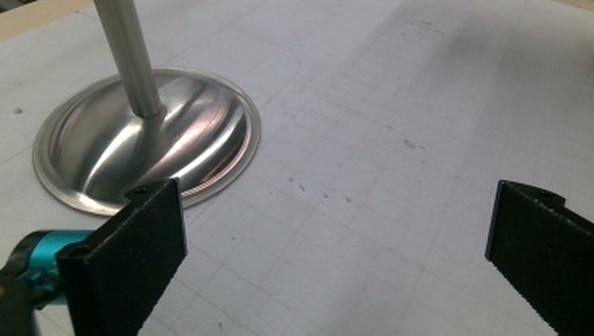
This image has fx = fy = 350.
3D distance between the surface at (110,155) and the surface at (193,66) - 116mm
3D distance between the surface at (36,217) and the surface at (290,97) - 188mm
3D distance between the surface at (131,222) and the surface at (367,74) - 277mm
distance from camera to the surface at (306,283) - 183mm
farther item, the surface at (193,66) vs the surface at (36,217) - the surface at (193,66)
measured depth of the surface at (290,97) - 286mm
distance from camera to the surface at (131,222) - 73mm
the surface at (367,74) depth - 314mm
